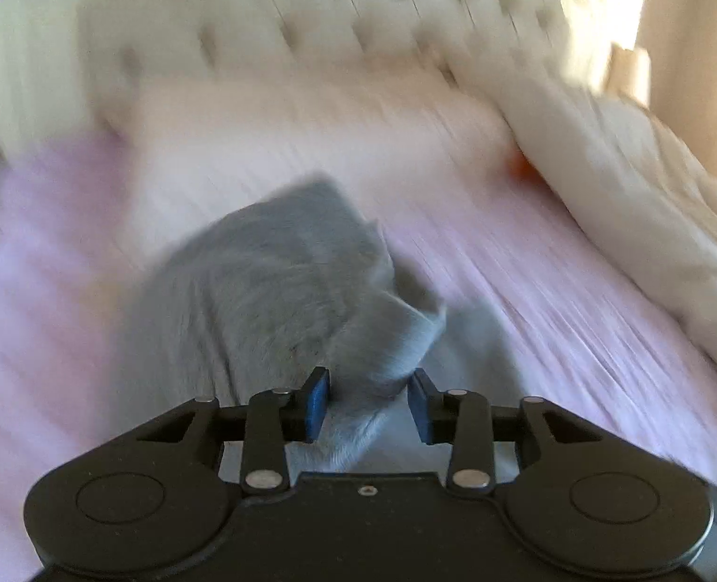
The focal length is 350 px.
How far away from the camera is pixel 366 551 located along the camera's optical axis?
44 millimetres

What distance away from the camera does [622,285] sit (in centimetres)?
41.6

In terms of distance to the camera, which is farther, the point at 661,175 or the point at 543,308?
the point at 661,175

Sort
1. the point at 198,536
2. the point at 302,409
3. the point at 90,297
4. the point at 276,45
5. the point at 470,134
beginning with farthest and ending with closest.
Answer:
the point at 276,45, the point at 470,134, the point at 90,297, the point at 302,409, the point at 198,536

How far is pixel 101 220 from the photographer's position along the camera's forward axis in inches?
16.34

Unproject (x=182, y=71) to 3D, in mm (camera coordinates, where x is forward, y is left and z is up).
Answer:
(552, 363, 451)

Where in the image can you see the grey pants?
(290,289)

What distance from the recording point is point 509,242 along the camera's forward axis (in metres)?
0.449

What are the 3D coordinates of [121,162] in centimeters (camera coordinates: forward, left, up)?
(53.0, 45.3, 24.7)

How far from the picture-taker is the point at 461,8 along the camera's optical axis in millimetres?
655

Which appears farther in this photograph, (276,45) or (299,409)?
(276,45)

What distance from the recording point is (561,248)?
1.499 feet

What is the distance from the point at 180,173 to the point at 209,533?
380mm

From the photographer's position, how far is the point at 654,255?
0.382 m

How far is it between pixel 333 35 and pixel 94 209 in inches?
23.46

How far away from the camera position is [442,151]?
0.494 m

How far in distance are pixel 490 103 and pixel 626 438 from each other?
1.877 ft

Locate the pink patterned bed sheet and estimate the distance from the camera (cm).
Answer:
(531, 289), 38.7 cm

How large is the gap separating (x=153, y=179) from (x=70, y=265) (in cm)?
18.1
